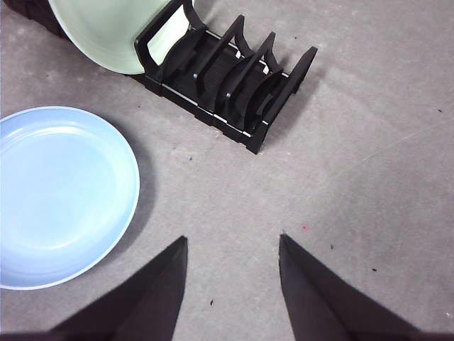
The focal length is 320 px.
Given the gripper's current pointing direction, how far ahead of the fingertips is the blue plate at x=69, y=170?
A) 0.400 m
B) 0.241 m
B
How far should I advance the hand so its fingertips are level with the dish rack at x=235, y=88?
A) 0.385 m
B) 0.258 m
B
Lateral offset direction of the blue plate relative to the TCP: left or right?
A) right
B) left
B
Is the robot's tool lined up with the dish rack, allowing 0.01 m of error?
A) No
B) Yes
A
